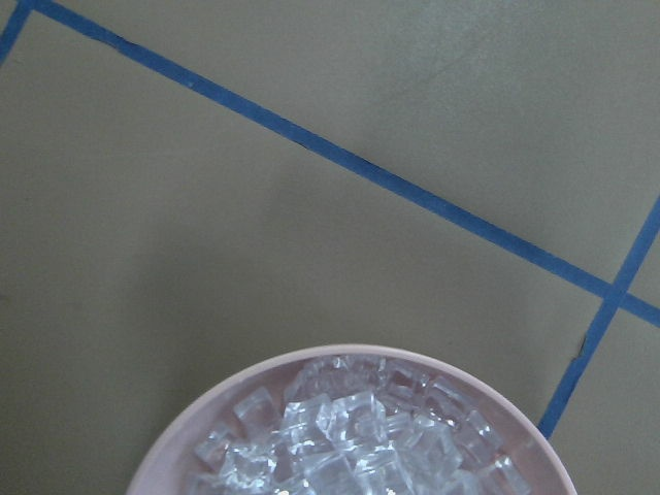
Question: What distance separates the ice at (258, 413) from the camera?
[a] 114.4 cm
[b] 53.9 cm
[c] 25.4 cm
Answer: c

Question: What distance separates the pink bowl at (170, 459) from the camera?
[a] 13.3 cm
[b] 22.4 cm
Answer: b

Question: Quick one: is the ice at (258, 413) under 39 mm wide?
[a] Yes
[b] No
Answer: a

